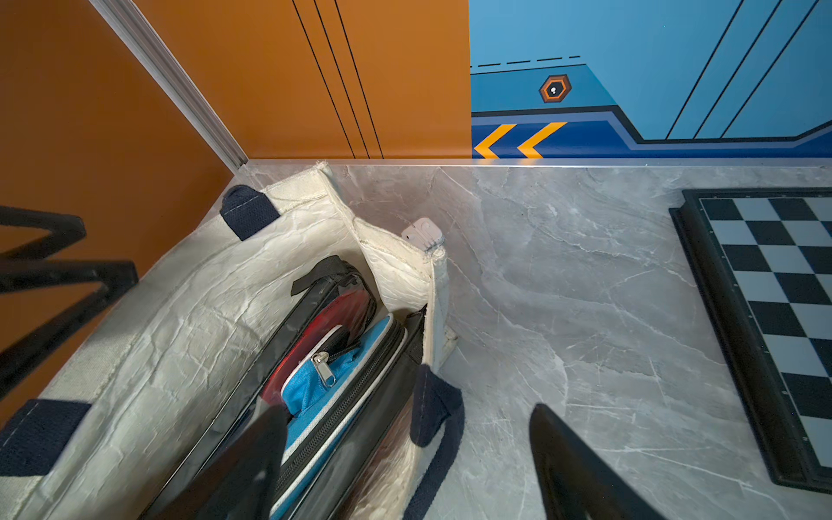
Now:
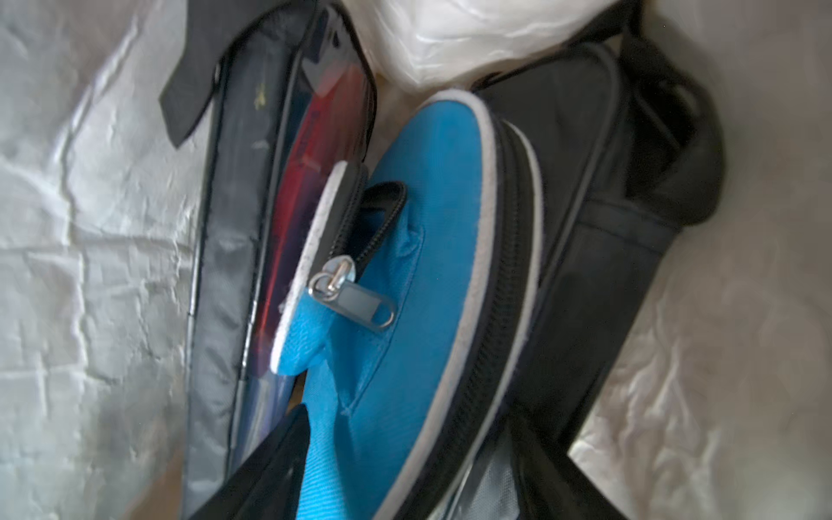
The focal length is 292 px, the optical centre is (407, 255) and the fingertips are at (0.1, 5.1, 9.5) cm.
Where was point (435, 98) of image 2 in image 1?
[387, 315]
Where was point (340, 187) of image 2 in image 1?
[335, 332]
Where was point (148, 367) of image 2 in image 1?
[218, 392]
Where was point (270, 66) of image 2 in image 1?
[328, 284]
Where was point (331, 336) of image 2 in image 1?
[310, 379]
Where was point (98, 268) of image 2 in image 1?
[236, 335]
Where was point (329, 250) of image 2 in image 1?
[322, 349]
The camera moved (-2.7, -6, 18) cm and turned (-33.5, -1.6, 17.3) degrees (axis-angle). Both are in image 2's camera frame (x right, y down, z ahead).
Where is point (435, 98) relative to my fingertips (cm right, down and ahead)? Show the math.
In image 1: (387, 315)
Lens distortion: small, but non-square pixels can throw off triangulation
Depth by eye ~ 11.0 cm
Right of the camera ~ 1.1 cm
Down from the camera ~ -5.5 cm
Offset = (right, down, depth) - fingertips = (1.1, -5.5, 11.0) - (0.1, 5.1, 9.5) = (1.0, -10.6, 1.5) cm
Is that point where the fingertips would close? no
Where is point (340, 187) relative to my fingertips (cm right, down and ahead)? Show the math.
In image 1: (335, 332)
Lens distortion: small, but non-square pixels can throw off triangulation
Depth by eye ~ 10.0 cm
Right of the camera = (x - centre x) * depth / focal length = (340 - 407) * 10.0 / 292 = -2.3 cm
Down from the camera = (y - centre y) * depth / focal length = (187 - 255) * 10.0 / 292 = -2.3 cm
Offset = (right, down, depth) - fingertips = (-2.3, -2.3, 10.0) - (0.1, 5.1, 9.5) = (-2.4, -7.4, 0.5) cm
Is that point where the fingertips would close? no
